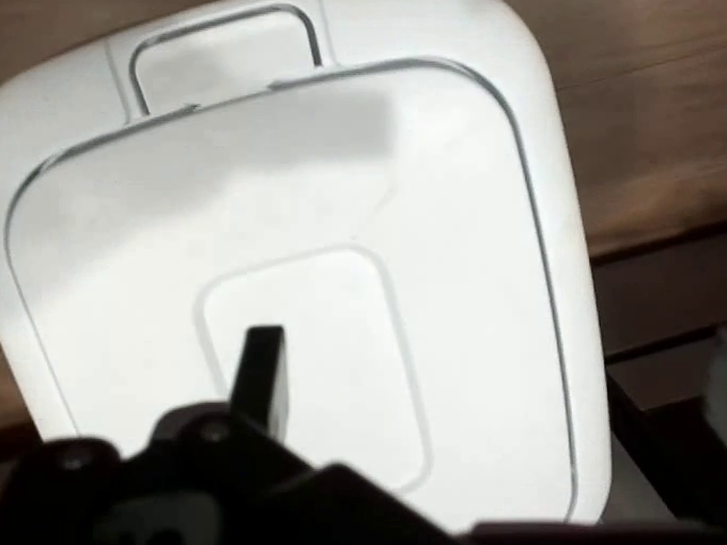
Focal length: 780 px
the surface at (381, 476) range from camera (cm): 44
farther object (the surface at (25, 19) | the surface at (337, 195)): surface at (25, 19)
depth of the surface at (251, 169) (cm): 38
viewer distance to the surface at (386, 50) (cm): 37
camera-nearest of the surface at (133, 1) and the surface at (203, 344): surface at (203, 344)
